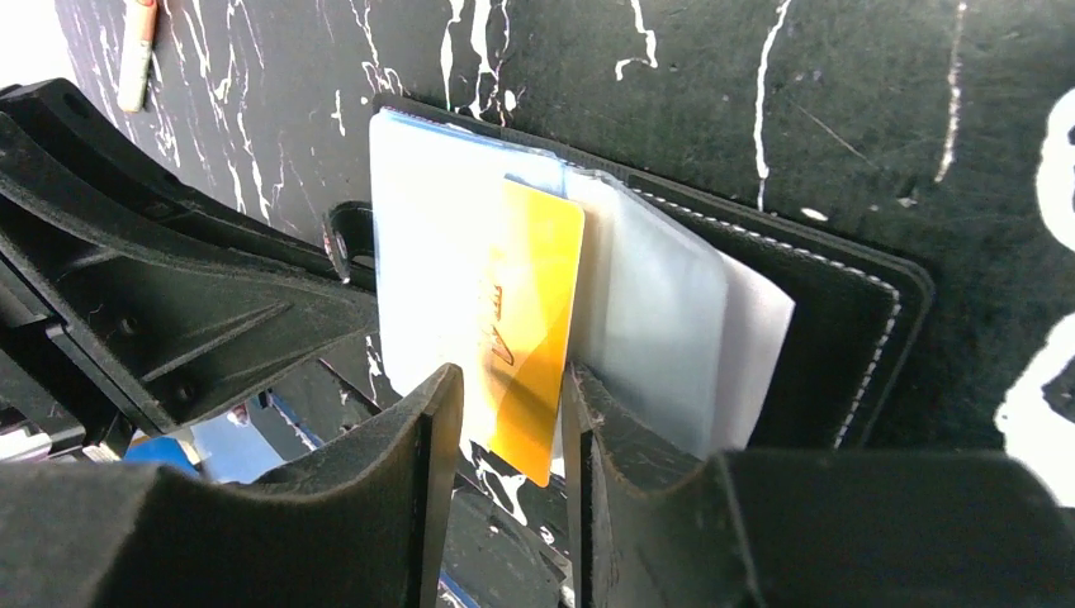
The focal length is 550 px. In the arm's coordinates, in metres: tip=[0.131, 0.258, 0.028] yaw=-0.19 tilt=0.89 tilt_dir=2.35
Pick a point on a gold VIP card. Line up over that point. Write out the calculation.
Gold VIP card: pixel (535, 227)
Going straight down, the gripper lands at: (519, 369)
Error right in the image ≈ 0.005 m
Error up in the image ≈ 0.041 m
Image right, in the arm's axes = (cos(yaw), sin(yaw)) = (cos(-0.19), sin(-0.19)) = (0.982, -0.189)
Image up, in the arm's axes = (-sin(yaw), cos(yaw)) = (0.189, 0.982)
Move = error right * image right + error up * image up = 0.005 * (0.982, -0.189) + 0.041 * (0.189, 0.982) = (0.013, 0.039) m
Target = tip + move = (0.131, 0.258) + (0.013, 0.039) = (0.144, 0.297) m
Length of the move = sqrt(0.013^2 + 0.039^2) = 0.041 m
Lined up already (within 0.02 m)? 0.041 >= 0.02, so no
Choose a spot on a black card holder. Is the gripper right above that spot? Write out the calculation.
Black card holder: pixel (860, 291)
Going straight down, the gripper lands at: (519, 369)
Error right in the image ≈ 0.075 m
Error up in the image ≈ 0.040 m
Image right, in the arm's axes = (cos(yaw), sin(yaw)) = (cos(-0.19), sin(-0.19)) = (0.982, -0.189)
Image up, in the arm's axes = (-sin(yaw), cos(yaw)) = (0.189, 0.982)
Move = error right * image right + error up * image up = 0.075 * (0.982, -0.189) + 0.040 * (0.189, 0.982) = (0.081, 0.025) m
Target = tip + move = (0.131, 0.258) + (0.081, 0.025) = (0.212, 0.283) m
Length of the move = sqrt(0.081^2 + 0.025^2) = 0.085 m
Lined up (within 0.02 m)? 0.085 >= 0.02, so no
